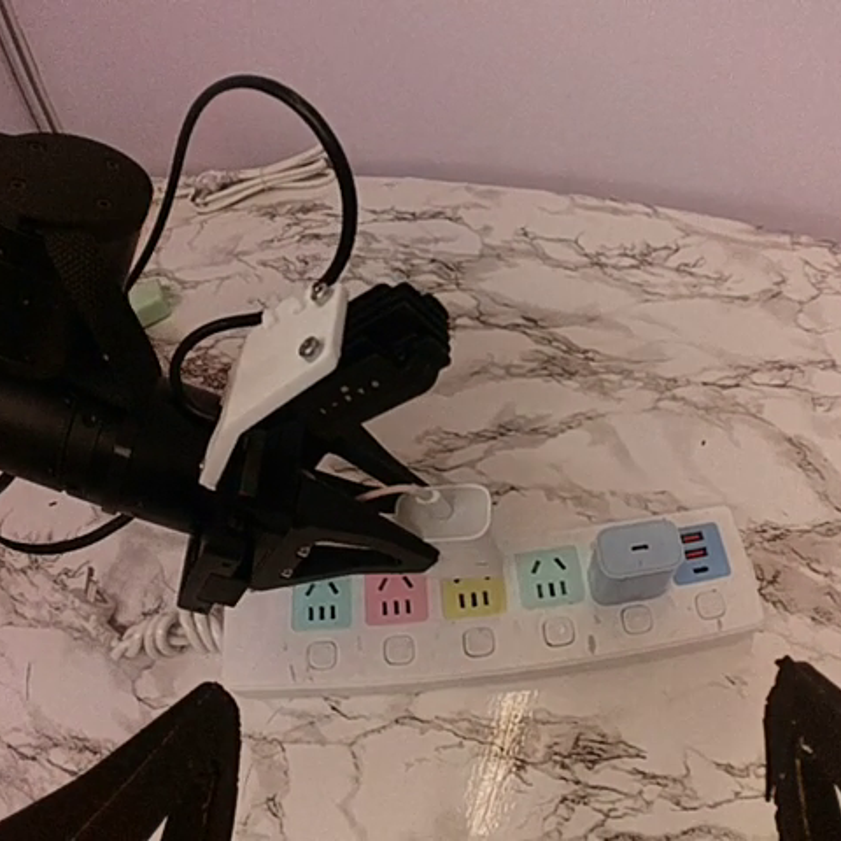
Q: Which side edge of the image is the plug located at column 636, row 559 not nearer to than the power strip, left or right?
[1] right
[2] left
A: [2]
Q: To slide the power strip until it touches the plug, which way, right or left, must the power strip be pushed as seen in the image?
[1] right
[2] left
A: [1]
